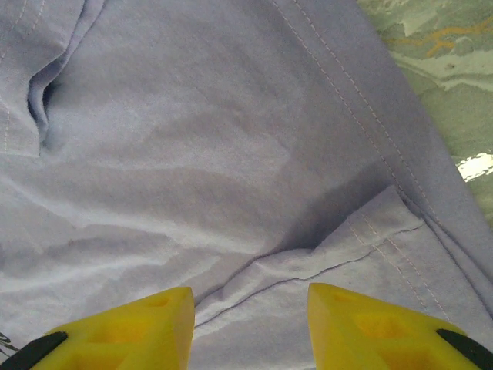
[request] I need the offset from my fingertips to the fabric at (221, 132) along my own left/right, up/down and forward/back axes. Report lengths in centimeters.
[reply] Left: 1.3 cm, then up: 3.5 cm, then forward: 6.6 cm
